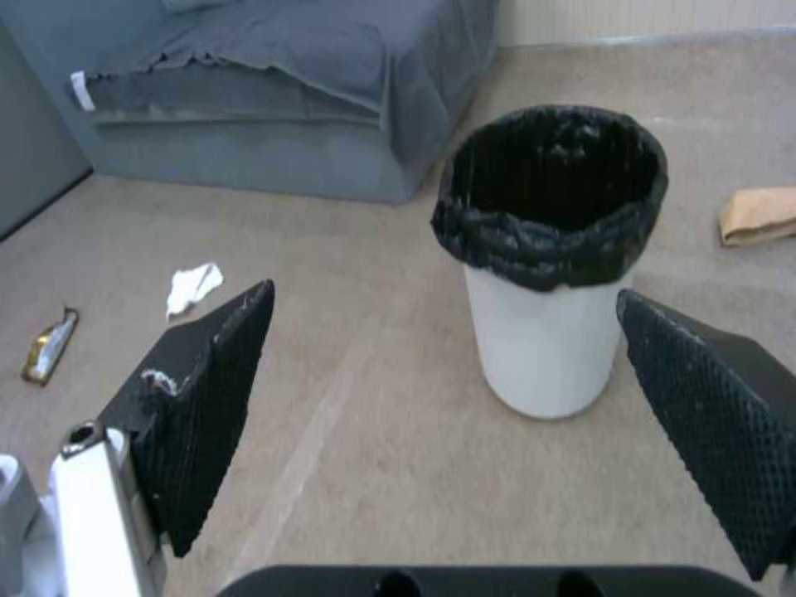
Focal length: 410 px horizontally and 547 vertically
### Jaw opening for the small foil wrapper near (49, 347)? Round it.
approx. 7 cm

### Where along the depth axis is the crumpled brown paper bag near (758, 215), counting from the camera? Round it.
approx. 68 cm

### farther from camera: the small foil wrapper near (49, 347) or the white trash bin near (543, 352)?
the small foil wrapper

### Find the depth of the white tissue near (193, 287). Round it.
approx. 97 cm

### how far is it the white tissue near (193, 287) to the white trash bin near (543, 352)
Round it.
approx. 82 cm

